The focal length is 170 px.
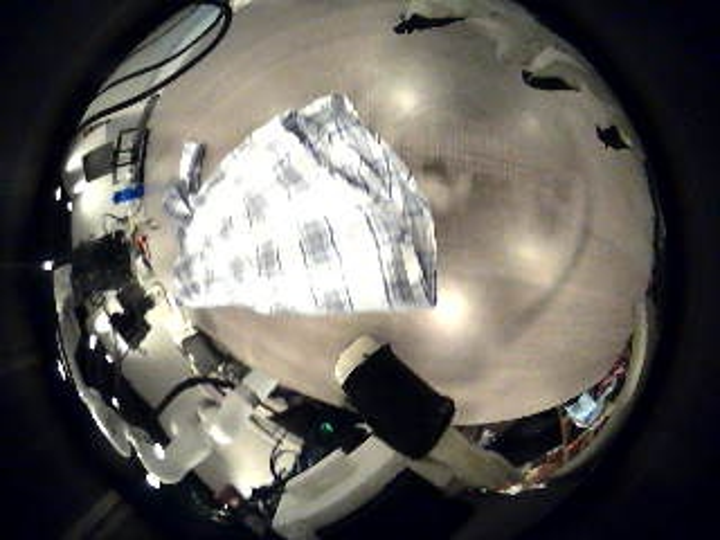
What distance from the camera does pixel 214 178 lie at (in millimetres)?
162

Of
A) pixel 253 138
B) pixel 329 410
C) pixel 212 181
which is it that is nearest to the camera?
pixel 253 138

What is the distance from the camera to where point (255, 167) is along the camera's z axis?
0.136 m

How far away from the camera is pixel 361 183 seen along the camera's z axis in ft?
0.376

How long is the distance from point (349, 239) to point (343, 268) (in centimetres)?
2.5

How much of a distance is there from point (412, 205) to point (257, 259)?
0.164m

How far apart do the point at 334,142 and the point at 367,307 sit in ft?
0.432

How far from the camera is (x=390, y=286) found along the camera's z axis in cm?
12.6

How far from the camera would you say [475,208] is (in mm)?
108

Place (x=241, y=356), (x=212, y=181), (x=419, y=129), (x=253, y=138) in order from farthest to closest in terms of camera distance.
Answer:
(x=241, y=356), (x=212, y=181), (x=253, y=138), (x=419, y=129)

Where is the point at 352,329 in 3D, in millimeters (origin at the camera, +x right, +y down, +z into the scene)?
(-2, 76, 193)

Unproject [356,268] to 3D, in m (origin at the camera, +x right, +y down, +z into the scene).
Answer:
(0.002, 0.003, 0.132)

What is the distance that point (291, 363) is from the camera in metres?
0.281

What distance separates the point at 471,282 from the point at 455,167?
94 mm

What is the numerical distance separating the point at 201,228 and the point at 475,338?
0.398 meters

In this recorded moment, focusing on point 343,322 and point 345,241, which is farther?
point 343,322

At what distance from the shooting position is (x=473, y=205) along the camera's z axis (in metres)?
0.108

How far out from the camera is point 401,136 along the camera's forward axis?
107mm

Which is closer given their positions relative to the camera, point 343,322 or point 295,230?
point 295,230

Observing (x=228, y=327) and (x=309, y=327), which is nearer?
(x=309, y=327)

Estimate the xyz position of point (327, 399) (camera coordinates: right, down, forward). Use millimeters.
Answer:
(-55, 279, 294)

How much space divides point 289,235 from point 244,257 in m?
0.082

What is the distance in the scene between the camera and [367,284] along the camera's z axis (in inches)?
5.19
